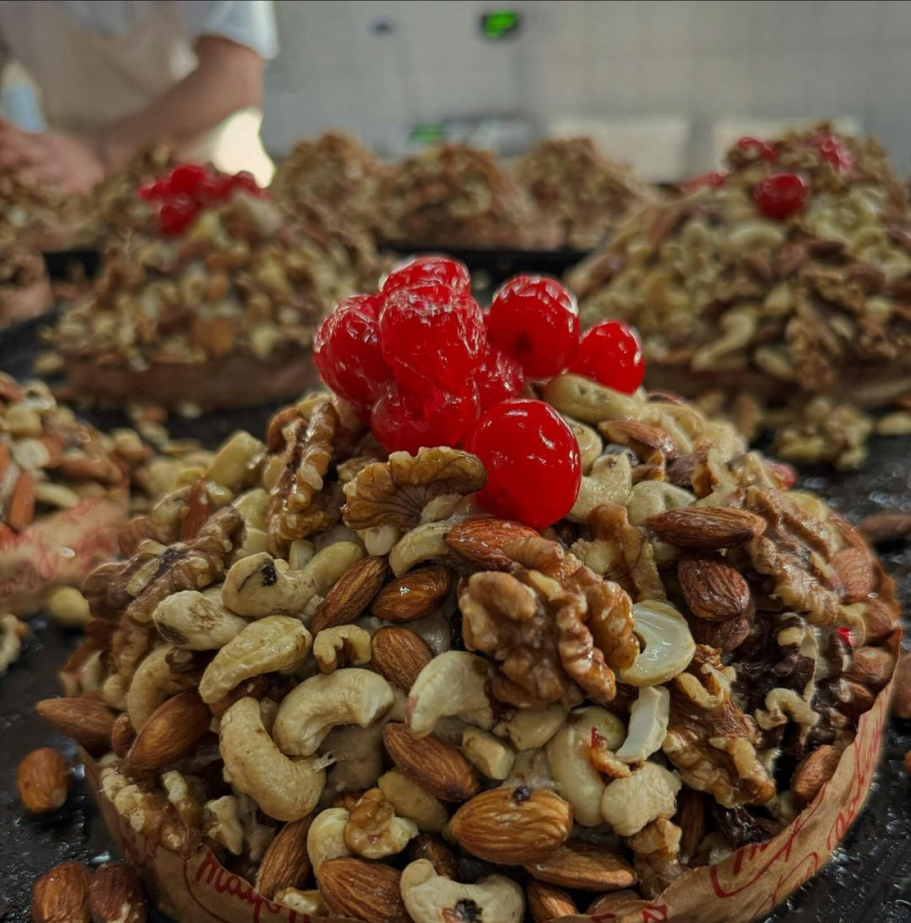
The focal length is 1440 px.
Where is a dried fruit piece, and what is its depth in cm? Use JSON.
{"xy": [527, 462], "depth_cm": 27.6}
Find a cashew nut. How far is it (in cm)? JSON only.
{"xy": [580, 762], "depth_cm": 26.4}
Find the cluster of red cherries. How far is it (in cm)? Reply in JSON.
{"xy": [475, 375], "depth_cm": 29.6}
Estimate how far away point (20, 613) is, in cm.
40.1
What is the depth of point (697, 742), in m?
0.27
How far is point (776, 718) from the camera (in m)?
0.28
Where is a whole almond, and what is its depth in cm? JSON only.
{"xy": [512, 824], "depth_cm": 25.8}
